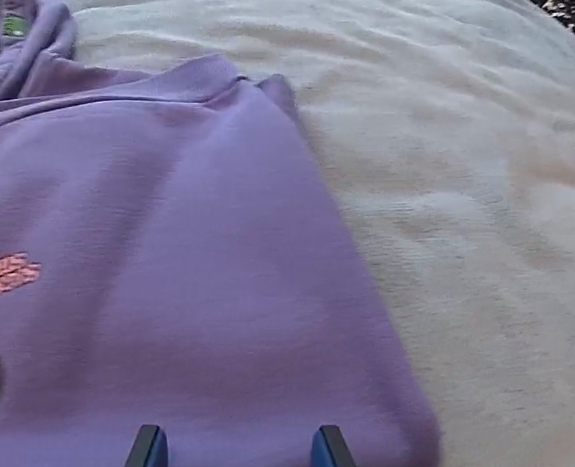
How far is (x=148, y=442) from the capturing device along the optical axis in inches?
3.70

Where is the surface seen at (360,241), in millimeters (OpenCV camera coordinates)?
(33, 3, 202)

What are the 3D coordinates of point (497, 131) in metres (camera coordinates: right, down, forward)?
(0.141, -0.073, 0.275)

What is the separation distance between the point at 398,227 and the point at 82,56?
0.284m

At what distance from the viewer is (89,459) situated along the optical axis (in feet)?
0.367

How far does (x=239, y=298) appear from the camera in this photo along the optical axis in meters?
0.152

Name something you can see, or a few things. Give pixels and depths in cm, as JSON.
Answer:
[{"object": "blanket", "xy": [567, 255], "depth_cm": 20.4}]

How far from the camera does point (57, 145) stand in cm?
19.4

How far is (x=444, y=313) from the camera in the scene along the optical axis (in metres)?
0.177

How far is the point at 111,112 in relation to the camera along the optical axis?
0.713 ft

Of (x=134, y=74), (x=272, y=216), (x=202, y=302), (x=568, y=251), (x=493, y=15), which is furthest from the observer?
(x=493, y=15)

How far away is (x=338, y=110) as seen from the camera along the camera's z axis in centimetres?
27.6

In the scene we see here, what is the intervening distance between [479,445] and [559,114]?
0.284 meters

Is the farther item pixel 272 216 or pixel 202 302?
pixel 272 216

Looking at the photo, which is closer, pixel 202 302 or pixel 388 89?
pixel 202 302

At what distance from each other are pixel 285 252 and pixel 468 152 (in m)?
0.154

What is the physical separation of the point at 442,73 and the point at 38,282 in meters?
0.311

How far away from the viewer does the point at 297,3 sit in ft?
1.310
